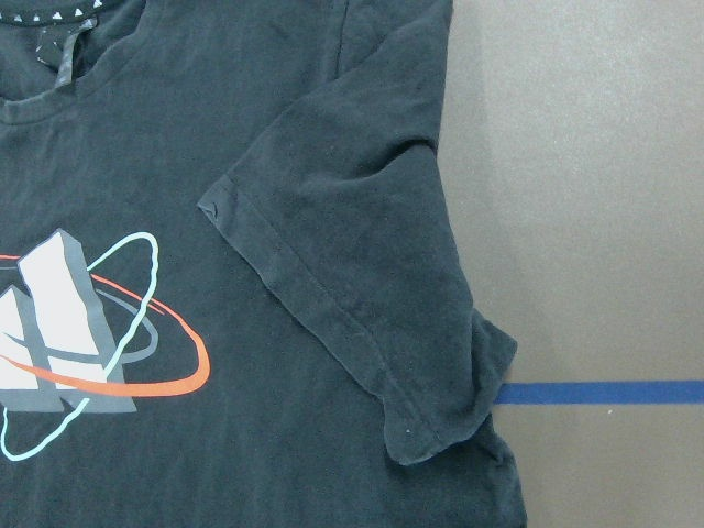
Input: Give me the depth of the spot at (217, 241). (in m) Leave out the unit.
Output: 0.292
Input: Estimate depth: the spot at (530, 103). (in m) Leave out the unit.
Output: 0.257
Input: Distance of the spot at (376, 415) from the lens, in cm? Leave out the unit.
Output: 25.1
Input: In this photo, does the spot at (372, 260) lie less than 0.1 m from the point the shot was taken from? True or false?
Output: False.
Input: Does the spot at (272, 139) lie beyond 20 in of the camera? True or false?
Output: False.
